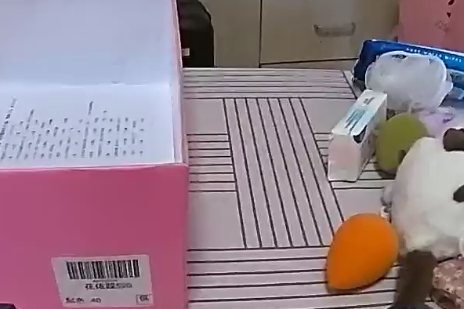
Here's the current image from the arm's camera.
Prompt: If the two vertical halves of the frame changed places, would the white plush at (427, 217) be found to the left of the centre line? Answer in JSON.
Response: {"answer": "yes"}

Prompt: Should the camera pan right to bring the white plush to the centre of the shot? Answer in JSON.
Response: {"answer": "yes"}

